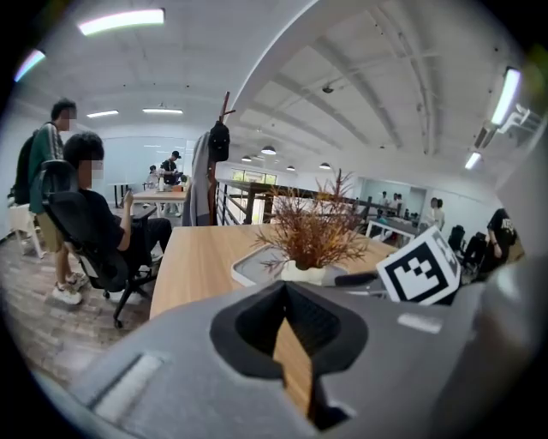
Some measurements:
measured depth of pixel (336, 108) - 2.931m
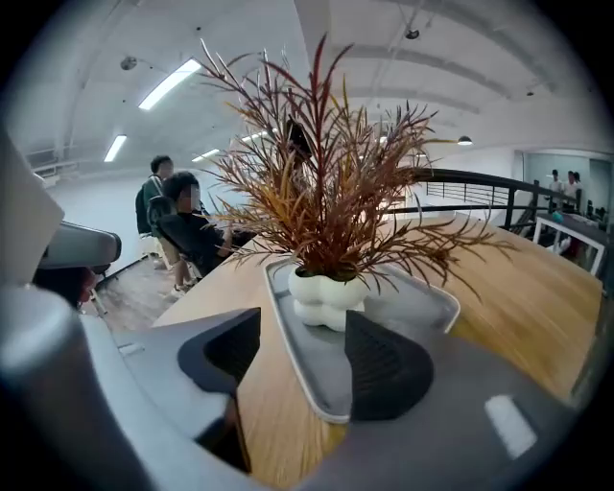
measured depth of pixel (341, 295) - 0.146m
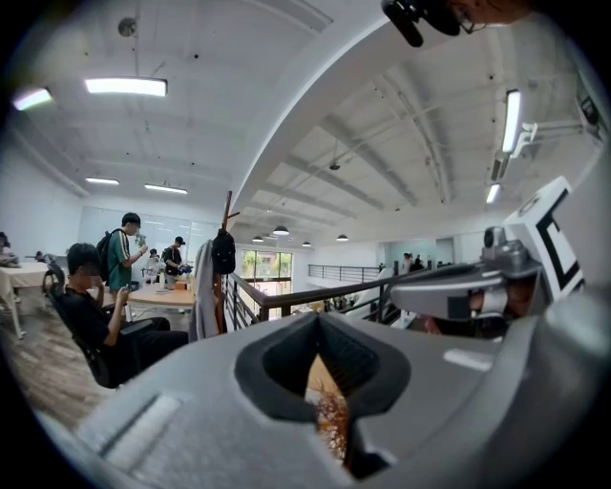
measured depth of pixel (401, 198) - 4.701m
